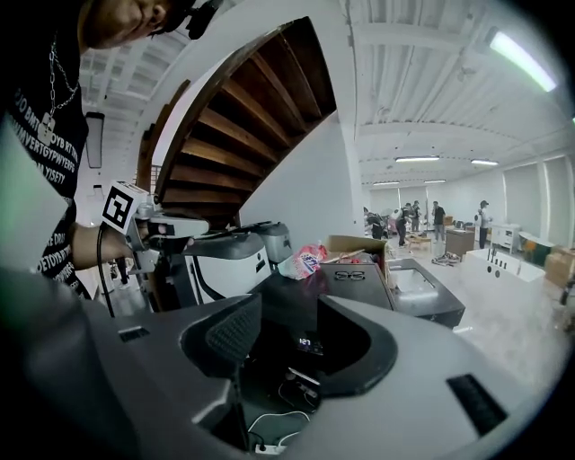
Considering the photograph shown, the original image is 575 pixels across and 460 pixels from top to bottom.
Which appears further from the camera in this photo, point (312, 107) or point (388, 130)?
point (388, 130)

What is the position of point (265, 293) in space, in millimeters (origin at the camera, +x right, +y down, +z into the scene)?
(-113, 291, 576)

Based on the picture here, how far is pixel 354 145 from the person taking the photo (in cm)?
207.9

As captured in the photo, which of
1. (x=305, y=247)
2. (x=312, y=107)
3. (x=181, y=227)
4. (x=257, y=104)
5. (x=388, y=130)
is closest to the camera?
(x=181, y=227)

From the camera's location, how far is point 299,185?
178.6 centimetres

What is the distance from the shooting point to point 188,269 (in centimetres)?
71.5

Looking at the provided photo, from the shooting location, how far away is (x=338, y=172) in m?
1.617

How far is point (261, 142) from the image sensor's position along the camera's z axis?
4.625 feet

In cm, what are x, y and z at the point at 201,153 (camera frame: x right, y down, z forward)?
(-77.2, -66.1, 96.8)

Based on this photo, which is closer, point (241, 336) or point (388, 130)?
point (241, 336)

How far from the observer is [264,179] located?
191.2cm

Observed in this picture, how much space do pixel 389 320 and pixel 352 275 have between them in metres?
0.668

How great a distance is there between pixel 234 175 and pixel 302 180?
90.0 cm

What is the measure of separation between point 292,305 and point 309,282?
0.192 m

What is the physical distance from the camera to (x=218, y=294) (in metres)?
0.701

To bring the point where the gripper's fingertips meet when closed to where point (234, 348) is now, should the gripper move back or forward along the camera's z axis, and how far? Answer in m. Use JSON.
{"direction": "back", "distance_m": 0.044}

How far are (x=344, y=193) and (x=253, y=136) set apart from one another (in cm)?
126.9

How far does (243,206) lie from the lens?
213.5 cm

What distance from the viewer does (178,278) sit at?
0.758 m

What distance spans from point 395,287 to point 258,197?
199.1 centimetres

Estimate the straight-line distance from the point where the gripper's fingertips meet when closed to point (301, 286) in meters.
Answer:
0.554

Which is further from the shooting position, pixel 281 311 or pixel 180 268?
pixel 180 268

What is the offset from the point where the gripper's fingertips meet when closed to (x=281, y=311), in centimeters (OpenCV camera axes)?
(-2.5, 24.2, 33.6)

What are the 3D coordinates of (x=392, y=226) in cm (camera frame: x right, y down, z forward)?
(401.1, -8.8, 463.6)

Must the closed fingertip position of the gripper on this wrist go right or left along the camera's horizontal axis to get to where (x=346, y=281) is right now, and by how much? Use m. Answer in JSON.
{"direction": "right", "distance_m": 0.272}

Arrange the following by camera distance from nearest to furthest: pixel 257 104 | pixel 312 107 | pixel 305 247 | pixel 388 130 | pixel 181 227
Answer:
pixel 181 227
pixel 305 247
pixel 257 104
pixel 312 107
pixel 388 130

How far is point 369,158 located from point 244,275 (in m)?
4.274
